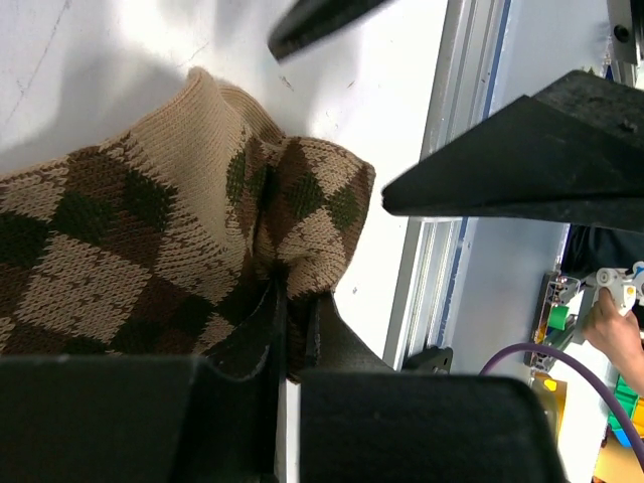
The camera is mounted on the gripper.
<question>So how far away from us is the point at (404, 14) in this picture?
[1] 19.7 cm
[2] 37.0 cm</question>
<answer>[1]</answer>
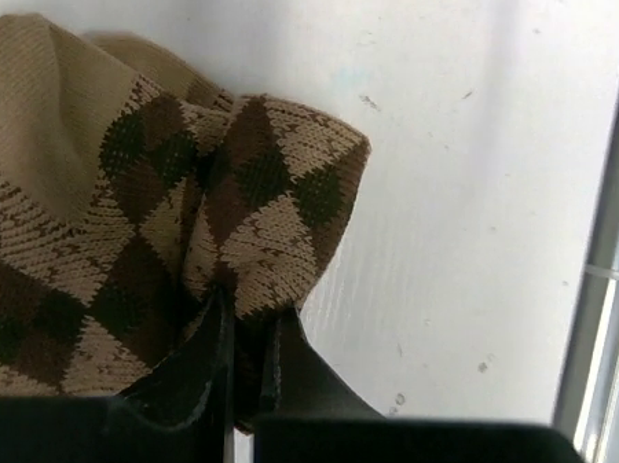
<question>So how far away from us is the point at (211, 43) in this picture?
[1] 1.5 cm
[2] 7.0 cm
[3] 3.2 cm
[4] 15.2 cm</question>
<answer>[4]</answer>
